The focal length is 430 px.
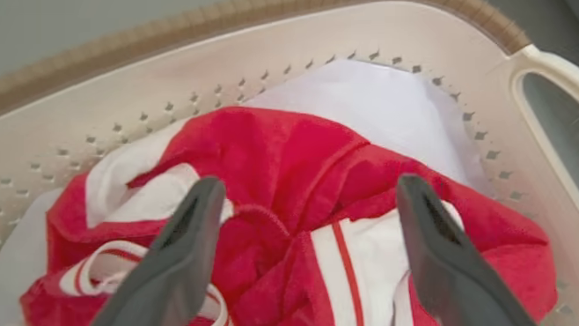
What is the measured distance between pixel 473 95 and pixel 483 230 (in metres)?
0.069

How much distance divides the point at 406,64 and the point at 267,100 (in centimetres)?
8.0

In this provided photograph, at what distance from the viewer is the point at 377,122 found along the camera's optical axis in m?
0.242

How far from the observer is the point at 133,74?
18.9 centimetres

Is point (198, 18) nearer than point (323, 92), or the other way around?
point (198, 18)

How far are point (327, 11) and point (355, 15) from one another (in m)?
0.016

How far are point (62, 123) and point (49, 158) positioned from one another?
23 millimetres

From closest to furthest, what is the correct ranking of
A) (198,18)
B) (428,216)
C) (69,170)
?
(428,216) → (198,18) → (69,170)

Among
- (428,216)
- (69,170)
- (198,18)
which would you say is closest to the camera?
(428,216)

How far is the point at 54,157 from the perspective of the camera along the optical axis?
7.94 inches

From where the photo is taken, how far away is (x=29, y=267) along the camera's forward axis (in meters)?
0.213

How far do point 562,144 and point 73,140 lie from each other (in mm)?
377

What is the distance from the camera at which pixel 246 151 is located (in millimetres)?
212

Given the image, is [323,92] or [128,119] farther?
[323,92]

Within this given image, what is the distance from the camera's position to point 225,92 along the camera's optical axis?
22.8cm

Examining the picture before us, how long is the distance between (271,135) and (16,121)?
0.354ft

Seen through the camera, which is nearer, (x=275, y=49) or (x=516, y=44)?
(x=516, y=44)

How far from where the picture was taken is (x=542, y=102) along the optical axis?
36.8 centimetres

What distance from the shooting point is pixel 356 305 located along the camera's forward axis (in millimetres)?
164

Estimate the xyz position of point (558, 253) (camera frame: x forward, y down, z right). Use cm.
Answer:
(20.0, 4.3, 12.8)

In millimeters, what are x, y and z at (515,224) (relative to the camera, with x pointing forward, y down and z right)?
(200, 29, 107)

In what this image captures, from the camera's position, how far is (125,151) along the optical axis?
0.686ft

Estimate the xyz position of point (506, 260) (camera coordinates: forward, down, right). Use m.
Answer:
(0.188, 0.043, 0.096)
